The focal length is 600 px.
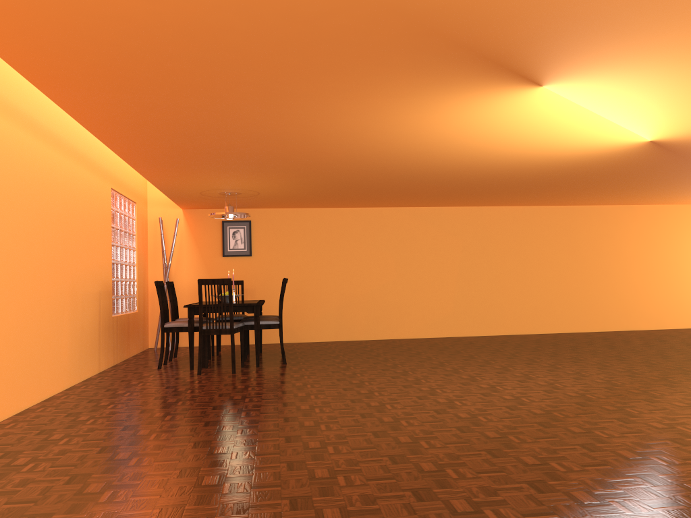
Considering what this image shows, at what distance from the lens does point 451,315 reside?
25.7 feet

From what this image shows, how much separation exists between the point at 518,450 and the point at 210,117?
242 cm

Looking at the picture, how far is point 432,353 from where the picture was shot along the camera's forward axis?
241 inches

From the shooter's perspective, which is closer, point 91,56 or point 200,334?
point 91,56

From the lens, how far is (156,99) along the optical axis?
3.12 m

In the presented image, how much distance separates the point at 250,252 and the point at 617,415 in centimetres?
520

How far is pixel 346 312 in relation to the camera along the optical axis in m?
7.68

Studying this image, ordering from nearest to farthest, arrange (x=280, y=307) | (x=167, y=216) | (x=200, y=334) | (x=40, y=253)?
(x=40, y=253) → (x=200, y=334) → (x=280, y=307) → (x=167, y=216)

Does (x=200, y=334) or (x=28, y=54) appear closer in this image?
(x=28, y=54)

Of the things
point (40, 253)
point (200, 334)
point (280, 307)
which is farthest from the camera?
point (280, 307)

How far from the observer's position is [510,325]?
312 inches

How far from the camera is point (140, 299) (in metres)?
6.93

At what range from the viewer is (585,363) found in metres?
5.08

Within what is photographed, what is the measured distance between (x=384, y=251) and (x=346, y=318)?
3.24 feet

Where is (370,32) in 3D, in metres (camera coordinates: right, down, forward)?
(0.10, -0.89, 2.35)

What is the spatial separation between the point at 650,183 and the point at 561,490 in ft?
17.2

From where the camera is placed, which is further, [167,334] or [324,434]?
[167,334]

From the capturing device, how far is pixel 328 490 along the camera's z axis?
2110 mm

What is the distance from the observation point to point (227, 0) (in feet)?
6.76

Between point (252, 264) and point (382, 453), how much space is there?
5.25 metres

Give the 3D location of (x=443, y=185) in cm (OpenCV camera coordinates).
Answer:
(100, -76, 612)

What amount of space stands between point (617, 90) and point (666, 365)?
2694mm

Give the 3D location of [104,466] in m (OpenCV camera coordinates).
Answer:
(-0.99, 0.86, 2.47)
